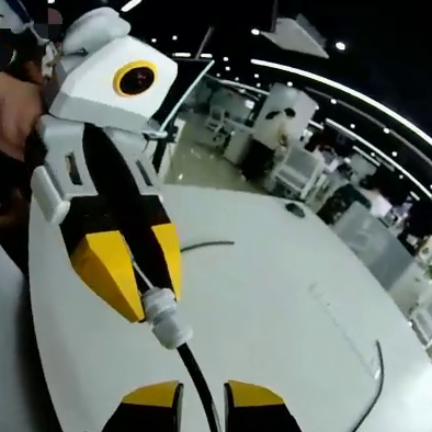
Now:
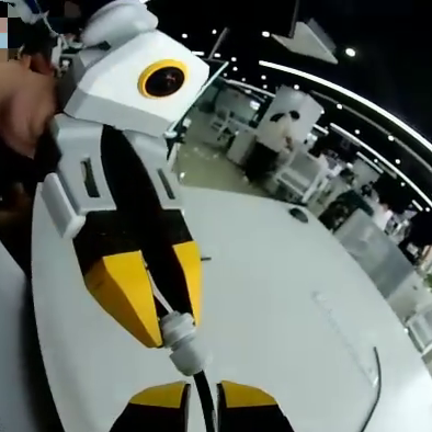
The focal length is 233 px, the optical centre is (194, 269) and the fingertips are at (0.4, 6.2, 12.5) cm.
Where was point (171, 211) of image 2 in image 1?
[149, 196]
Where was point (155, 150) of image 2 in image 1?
[133, 144]
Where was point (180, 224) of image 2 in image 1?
[158, 208]
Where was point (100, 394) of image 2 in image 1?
[99, 391]
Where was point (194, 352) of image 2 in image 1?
[175, 325]
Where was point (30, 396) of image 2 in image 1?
[27, 393]
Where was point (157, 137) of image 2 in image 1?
[134, 132]
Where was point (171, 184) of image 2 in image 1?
[149, 174]
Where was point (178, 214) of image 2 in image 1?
[155, 199]
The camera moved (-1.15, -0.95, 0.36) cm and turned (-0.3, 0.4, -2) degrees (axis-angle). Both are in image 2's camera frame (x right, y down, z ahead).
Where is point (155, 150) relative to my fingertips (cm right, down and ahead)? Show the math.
Same point in image 1: (133, 144)
Lens distortion: too large to triangulate
Depth ≈ 13.7 cm
Right of the camera ≈ -2.6 cm
Down from the camera ≈ -7.8 cm
Offset = (right, down, depth) - fingertips = (-2.6, -7.8, 13.7) - (0.4, 6.2, 12.5) = (-3.0, -14.0, 1.2) cm
Would closing now pinch that exact spot? no
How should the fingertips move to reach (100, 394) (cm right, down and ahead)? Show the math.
Same point in image 1: (99, 391)
Lens distortion: too large to triangulate
Depth ≈ 21.9 cm
Right of the camera ≈ -10.6 cm
Down from the camera ≈ 14.0 cm
Offset = (right, down, depth) - fingertips = (-10.6, 14.0, 21.9) - (0.4, 6.2, 12.5) = (-11.0, 7.8, 9.4) cm
Would closing now pinch that exact spot? no
